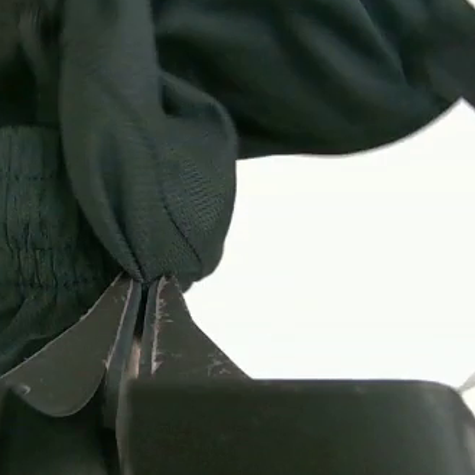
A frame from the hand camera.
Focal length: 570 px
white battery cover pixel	White battery cover not visible.
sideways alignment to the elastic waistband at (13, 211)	Left: 0.041 meters.
